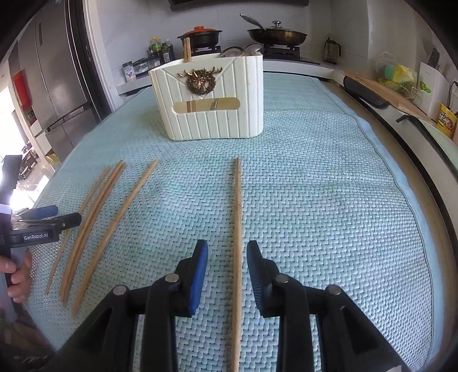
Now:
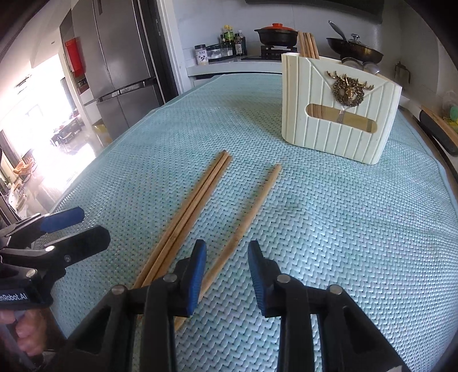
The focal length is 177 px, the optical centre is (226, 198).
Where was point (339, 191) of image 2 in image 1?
[204, 168]
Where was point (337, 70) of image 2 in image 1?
[186, 68]
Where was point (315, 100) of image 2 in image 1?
[177, 98]
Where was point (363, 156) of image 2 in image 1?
[239, 132]
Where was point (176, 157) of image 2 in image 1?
[94, 173]
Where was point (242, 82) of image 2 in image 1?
hidden
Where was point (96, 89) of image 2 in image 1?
[43, 120]
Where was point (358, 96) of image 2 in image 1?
[210, 82]
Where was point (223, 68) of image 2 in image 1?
[146, 82]
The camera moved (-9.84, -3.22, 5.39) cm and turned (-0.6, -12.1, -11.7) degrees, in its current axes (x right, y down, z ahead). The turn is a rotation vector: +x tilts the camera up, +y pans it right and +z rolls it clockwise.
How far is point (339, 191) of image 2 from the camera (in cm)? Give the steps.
Same point in image 1: (204, 168)
Lens distortion: too large to triangulate
Depth by eye: about 16.6 cm
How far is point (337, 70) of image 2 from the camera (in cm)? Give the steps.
Same point in image 1: (186, 68)
Lens distortion: too large to triangulate
Depth by eye: about 12.1 cm
